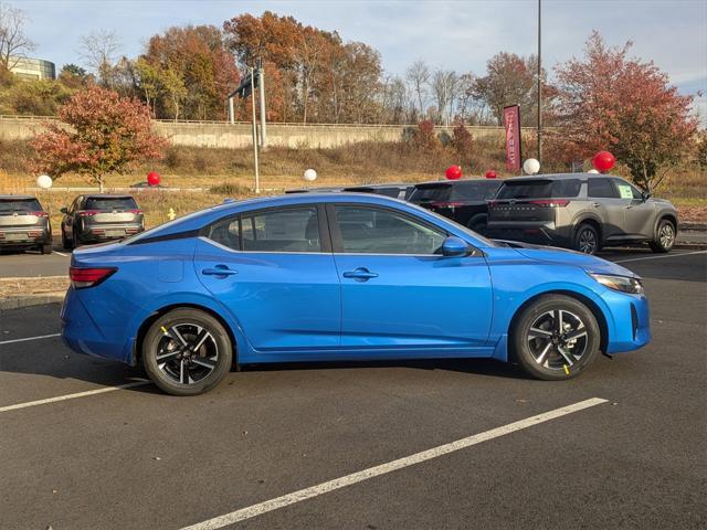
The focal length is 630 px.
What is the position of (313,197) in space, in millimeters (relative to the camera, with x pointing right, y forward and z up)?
(-330, 5141, 556)

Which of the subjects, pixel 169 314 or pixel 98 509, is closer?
pixel 98 509

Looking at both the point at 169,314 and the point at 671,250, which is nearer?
the point at 169,314

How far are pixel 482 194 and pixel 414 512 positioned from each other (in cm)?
1338

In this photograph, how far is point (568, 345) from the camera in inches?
200

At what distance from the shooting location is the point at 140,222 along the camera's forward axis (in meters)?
18.1

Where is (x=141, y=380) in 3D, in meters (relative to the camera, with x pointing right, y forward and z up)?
(-1.83, 5.44, -1.00)

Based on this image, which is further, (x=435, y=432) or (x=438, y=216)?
(x=438, y=216)

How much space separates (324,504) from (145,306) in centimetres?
230

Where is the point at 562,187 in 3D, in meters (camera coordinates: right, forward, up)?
(4.23, 12.70, 1.57)

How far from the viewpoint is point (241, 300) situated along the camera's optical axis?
15.8 ft

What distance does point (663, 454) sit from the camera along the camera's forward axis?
3684 mm

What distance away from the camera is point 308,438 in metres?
4.05

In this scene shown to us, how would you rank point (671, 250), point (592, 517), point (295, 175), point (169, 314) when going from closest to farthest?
point (592, 517), point (169, 314), point (671, 250), point (295, 175)

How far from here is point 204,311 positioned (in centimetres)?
487

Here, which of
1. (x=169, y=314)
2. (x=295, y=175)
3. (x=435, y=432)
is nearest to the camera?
(x=435, y=432)

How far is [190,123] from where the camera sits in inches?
2707

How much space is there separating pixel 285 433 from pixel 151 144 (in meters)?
28.4

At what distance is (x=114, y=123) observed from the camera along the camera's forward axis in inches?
1150

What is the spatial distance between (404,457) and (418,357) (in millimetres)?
1388

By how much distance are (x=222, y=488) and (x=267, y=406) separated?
1281mm

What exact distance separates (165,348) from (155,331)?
0.16 meters

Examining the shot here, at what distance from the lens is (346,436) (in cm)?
407
